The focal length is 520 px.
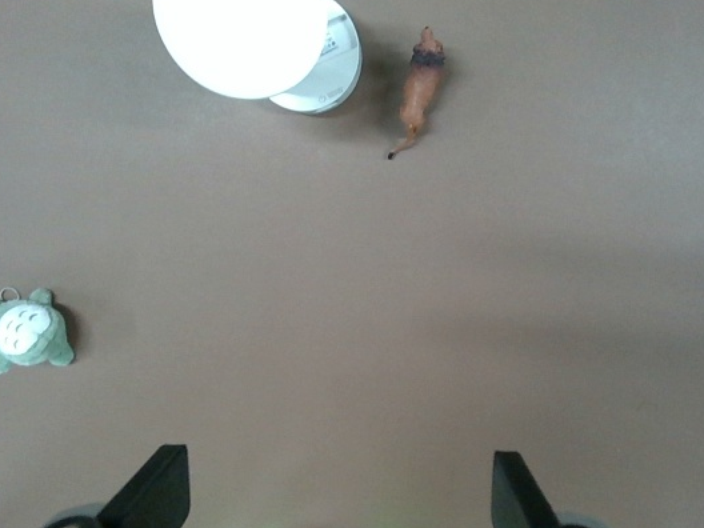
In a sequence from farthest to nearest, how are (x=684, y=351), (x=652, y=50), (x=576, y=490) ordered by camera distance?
(x=576, y=490)
(x=684, y=351)
(x=652, y=50)

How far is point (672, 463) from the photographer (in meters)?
0.629

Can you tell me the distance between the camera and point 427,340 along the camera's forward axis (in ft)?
2.051

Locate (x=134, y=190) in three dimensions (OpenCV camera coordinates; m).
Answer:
(-0.256, -0.087, 0.621)

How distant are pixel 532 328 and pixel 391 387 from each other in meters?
0.187

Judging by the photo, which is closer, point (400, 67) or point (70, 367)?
point (400, 67)

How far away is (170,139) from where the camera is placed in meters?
0.605

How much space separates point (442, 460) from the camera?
2.151 feet

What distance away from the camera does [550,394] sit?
2.051ft

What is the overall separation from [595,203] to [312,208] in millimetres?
323

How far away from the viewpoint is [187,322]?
648mm

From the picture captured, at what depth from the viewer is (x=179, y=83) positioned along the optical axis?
59.3 cm

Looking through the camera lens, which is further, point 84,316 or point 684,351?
point 84,316

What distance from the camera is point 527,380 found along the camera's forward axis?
62.5 cm

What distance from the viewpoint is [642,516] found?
647 mm

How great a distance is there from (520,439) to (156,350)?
477 millimetres

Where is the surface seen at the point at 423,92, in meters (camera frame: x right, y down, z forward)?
(0.071, -0.170, 0.518)

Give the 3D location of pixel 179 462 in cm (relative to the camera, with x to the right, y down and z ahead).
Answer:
(-4.9, 5.6, 14.5)

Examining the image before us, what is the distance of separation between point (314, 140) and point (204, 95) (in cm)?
13.2

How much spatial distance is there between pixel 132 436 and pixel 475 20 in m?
0.661

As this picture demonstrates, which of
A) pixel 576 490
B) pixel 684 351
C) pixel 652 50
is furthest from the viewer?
pixel 576 490

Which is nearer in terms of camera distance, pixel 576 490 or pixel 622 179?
pixel 622 179

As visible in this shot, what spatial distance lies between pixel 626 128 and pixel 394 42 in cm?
27.1
